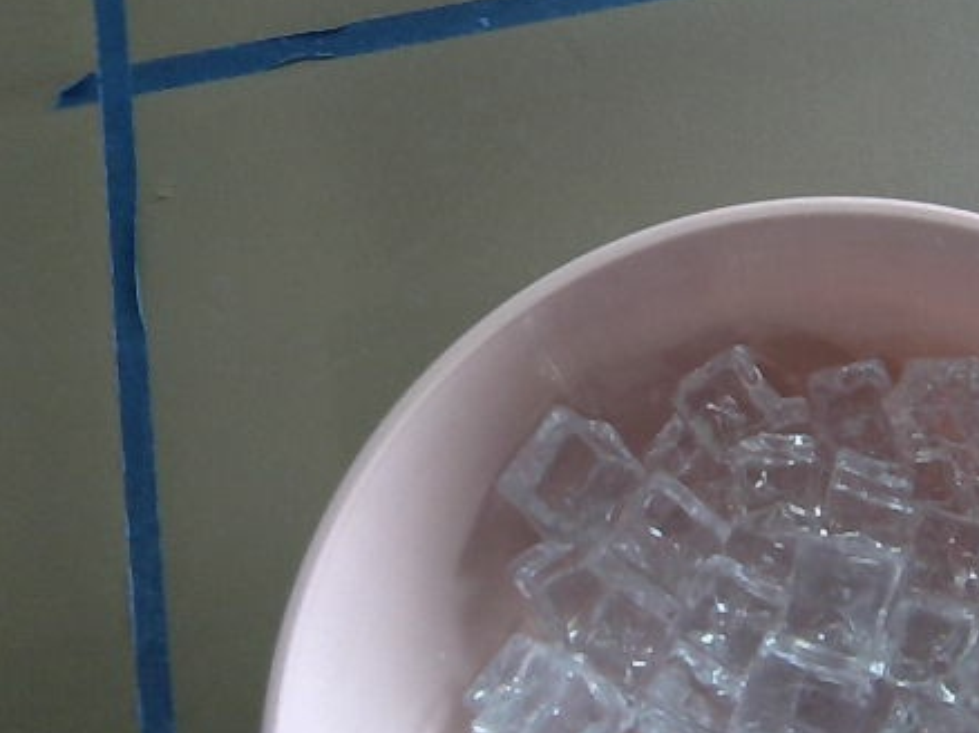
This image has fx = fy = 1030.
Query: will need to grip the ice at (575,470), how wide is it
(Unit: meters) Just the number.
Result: 0.025
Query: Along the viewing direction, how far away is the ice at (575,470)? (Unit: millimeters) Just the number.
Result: 242
